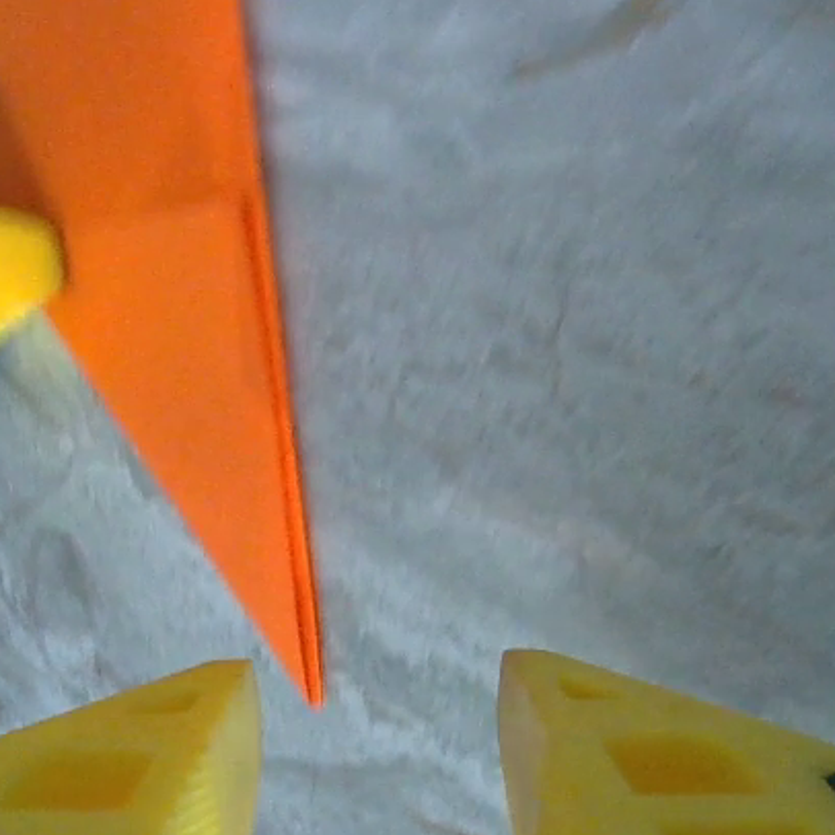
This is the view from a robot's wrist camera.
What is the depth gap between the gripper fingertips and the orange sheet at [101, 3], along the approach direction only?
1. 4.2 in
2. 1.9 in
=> 1.
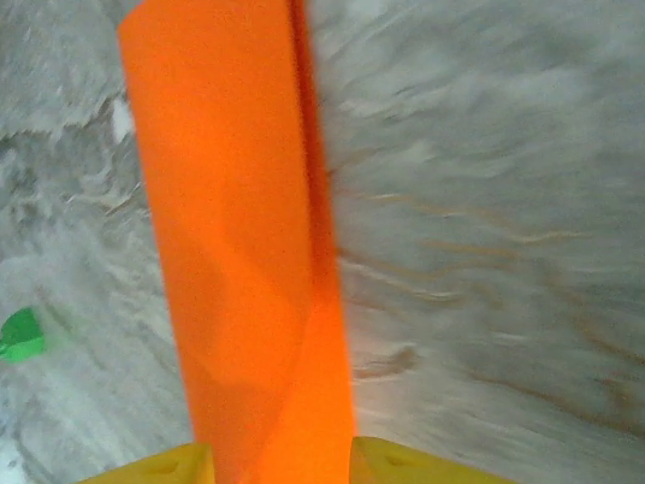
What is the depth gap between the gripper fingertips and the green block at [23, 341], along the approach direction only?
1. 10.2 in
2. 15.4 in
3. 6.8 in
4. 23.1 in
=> 1.
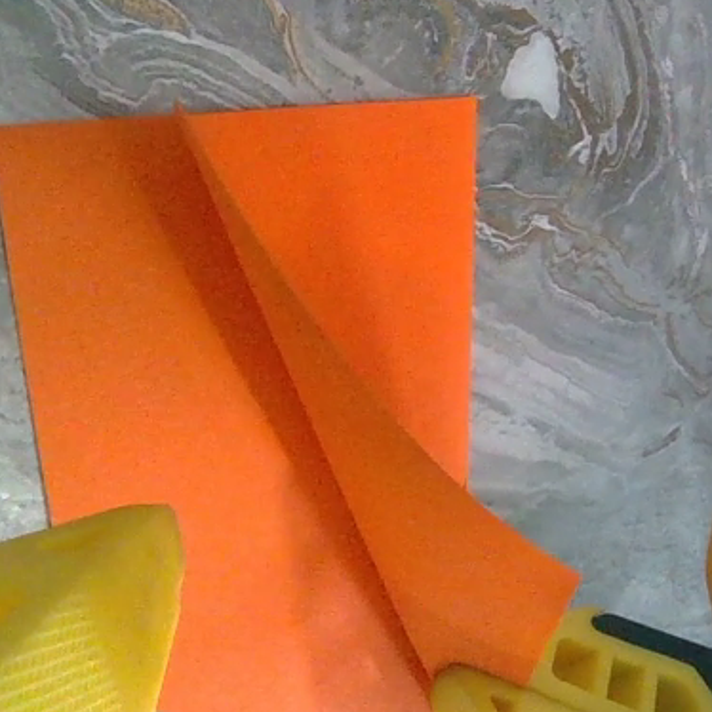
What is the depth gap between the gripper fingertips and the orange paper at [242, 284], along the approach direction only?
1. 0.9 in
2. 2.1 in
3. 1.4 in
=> 2.
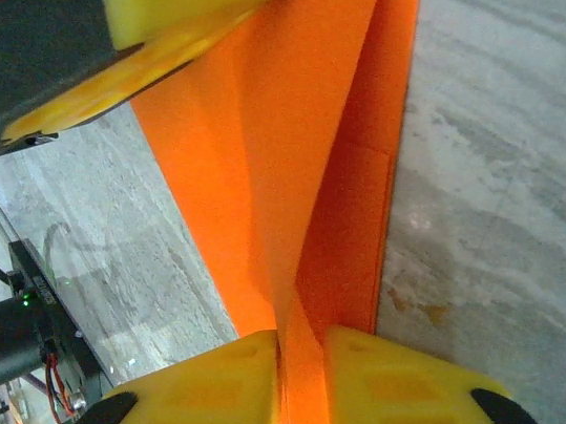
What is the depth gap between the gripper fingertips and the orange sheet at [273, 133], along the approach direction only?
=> 0.7 in
